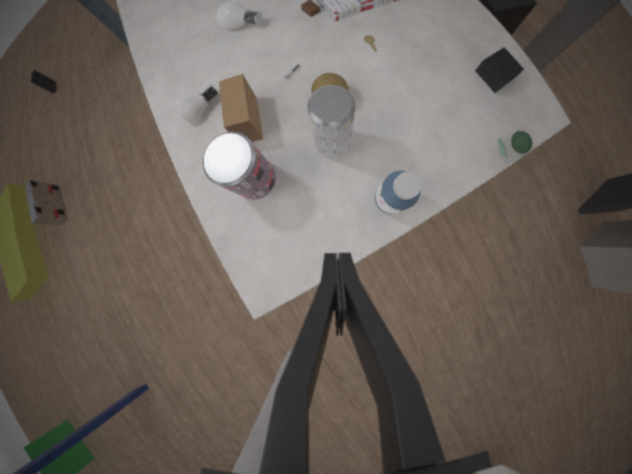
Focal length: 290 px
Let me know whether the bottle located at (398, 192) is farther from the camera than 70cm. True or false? False
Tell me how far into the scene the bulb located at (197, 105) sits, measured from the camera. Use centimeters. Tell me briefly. 40.4cm.
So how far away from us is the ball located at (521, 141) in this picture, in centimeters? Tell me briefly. 36.5cm, roughly.
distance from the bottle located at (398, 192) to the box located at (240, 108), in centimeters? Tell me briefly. Around 23.4cm.
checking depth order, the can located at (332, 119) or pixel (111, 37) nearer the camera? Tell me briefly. The can located at (332, 119) is closer to the camera.
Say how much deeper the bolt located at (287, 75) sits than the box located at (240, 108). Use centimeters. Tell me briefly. 6.7cm more distance.
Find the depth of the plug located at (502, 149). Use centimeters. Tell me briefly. It's 39.4cm away.
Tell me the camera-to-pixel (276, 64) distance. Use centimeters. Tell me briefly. 43.0cm.
